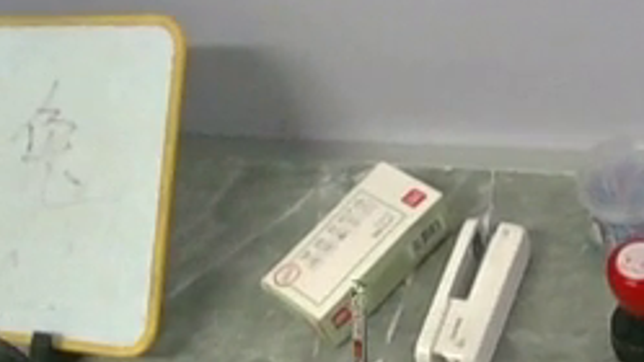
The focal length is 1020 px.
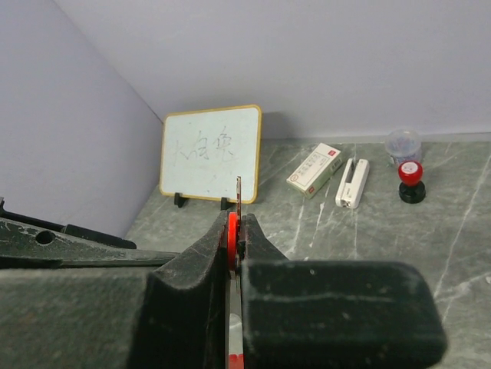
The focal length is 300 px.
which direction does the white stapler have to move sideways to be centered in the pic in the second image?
Left
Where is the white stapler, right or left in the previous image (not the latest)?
Right
